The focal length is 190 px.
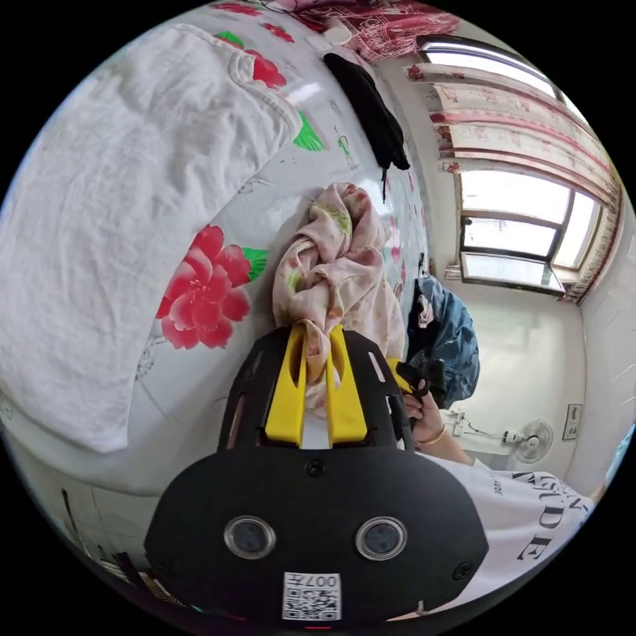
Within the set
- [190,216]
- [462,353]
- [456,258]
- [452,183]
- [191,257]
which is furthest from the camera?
[456,258]

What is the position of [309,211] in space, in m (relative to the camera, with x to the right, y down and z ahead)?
(-0.012, -0.122, 0.182)

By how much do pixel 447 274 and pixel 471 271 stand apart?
0.37 metres

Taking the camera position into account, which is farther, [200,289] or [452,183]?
[452,183]

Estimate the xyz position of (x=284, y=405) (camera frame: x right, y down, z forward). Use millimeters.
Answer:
(-14, 33, 71)

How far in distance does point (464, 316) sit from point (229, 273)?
1191mm

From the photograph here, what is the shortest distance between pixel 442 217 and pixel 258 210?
2.32 metres

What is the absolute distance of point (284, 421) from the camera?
6.5 centimetres

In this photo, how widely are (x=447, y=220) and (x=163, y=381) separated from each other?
247.6cm

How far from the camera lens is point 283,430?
6.1cm

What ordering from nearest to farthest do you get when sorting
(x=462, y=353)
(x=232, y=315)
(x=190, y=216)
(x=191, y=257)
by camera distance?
(x=190, y=216) → (x=191, y=257) → (x=232, y=315) → (x=462, y=353)

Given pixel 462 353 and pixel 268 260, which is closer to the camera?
pixel 268 260

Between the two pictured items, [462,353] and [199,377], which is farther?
[462,353]

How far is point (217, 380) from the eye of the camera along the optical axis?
0.12m

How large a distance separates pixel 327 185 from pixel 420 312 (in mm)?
804

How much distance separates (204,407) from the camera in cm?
10.8

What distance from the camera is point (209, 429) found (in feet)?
0.36

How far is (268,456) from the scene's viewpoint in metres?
0.05

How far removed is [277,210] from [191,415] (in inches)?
7.13

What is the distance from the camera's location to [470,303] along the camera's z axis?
6.992 ft

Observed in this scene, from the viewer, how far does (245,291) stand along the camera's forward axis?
0.450ft

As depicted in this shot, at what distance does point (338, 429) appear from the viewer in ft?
0.20

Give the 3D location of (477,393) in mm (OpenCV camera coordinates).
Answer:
(1913, 841, 1662)
